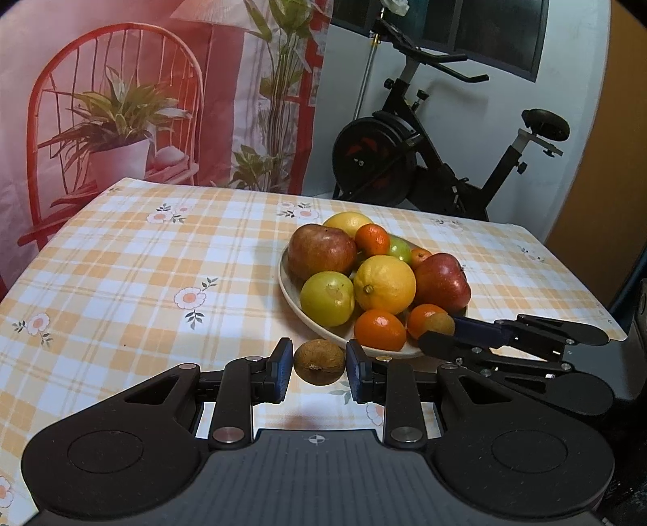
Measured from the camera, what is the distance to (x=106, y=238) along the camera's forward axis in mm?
321

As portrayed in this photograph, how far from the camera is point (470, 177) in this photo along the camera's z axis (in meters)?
1.330

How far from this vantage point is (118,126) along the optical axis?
43.6cm

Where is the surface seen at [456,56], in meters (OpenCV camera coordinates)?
(0.488, -0.762, 0.769)

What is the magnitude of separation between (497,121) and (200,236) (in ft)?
4.729

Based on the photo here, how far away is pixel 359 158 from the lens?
141.4cm

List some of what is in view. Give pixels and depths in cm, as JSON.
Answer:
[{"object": "tablecloth", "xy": [121, 283], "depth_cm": 26.6}, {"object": "cream plate", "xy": [291, 301], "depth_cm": 25.1}, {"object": "printed backdrop", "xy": [161, 92], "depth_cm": 47.7}, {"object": "exercise bike", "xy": [424, 153], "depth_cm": 121.7}, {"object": "brown round fruit", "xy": [319, 361], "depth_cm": 14.0}]

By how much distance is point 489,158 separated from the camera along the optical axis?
1225 mm

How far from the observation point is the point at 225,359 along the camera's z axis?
0.739 ft

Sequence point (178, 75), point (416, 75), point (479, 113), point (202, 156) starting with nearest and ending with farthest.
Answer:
point (178, 75) → point (202, 156) → point (479, 113) → point (416, 75)

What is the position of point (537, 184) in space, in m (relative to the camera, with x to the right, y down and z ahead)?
(1.046, -0.423, 1.106)

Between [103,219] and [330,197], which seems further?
[330,197]

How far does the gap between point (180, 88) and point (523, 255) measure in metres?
0.770

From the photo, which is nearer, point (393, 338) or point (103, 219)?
point (393, 338)

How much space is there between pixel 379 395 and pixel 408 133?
134.0cm

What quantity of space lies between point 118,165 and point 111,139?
0.189 ft

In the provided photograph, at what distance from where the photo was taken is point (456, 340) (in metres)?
0.189

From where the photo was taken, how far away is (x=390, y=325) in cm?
23.5
